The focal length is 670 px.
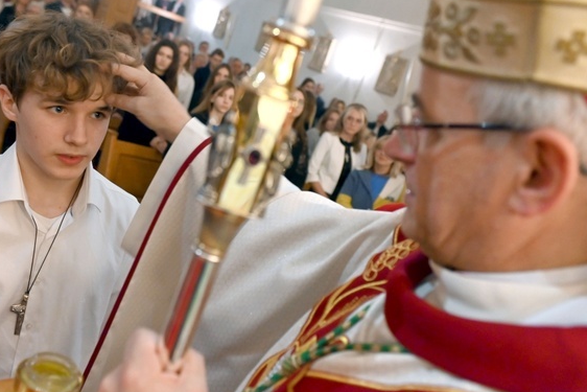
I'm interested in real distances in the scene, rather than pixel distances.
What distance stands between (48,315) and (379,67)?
11219 millimetres

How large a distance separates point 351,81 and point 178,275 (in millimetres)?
11725

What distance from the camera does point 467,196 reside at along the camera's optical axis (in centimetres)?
91

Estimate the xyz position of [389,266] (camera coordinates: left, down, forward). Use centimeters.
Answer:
(-18, 14, 132)

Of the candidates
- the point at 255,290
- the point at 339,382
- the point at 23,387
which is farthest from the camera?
the point at 255,290

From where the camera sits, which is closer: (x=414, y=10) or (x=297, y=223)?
(x=297, y=223)

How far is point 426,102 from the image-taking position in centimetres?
94

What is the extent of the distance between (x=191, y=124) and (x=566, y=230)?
1027mm

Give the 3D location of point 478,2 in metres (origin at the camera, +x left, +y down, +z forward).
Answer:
(-0.24, -0.25, 0.87)

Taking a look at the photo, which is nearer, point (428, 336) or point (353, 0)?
point (428, 336)

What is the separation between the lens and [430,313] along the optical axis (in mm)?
967

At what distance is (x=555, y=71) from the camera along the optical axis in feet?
2.71

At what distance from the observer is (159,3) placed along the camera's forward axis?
17.2m

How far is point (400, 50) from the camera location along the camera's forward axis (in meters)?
12.1

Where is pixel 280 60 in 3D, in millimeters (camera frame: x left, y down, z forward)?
(14, -144, 709)

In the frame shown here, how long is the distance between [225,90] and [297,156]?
36.2 inches

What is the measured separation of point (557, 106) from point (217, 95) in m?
5.01

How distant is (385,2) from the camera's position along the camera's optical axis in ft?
41.2

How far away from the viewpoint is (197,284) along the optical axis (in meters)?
0.74

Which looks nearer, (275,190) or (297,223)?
(275,190)

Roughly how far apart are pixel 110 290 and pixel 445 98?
135 cm

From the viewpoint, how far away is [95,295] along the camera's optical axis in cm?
192

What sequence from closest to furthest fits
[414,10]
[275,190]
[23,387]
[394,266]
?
[275,190] → [23,387] → [394,266] → [414,10]
